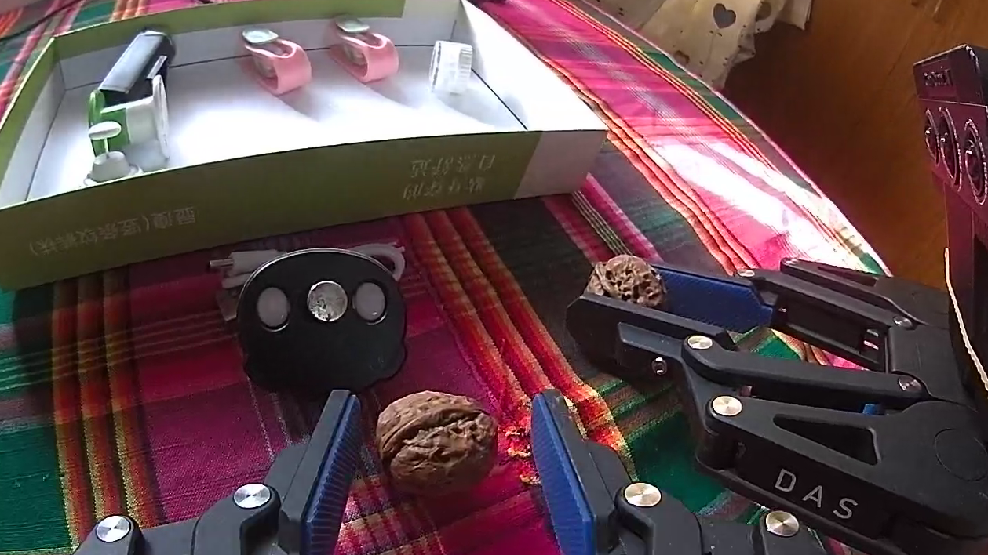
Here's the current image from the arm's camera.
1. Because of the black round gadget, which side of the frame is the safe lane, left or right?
Right
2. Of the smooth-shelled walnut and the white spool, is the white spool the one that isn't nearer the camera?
Yes
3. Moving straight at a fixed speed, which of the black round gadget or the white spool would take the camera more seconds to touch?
The white spool
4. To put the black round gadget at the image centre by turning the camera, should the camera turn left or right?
Left
